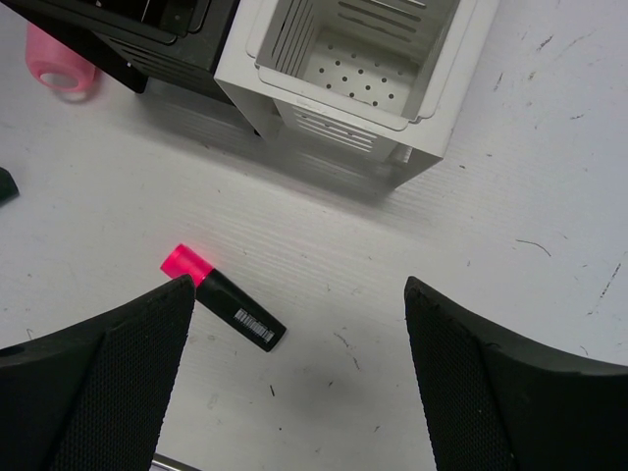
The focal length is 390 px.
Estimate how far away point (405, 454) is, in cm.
30.3
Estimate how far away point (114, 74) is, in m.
0.262
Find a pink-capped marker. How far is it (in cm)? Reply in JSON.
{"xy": [219, 294], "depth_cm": 28.6}
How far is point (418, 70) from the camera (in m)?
0.262
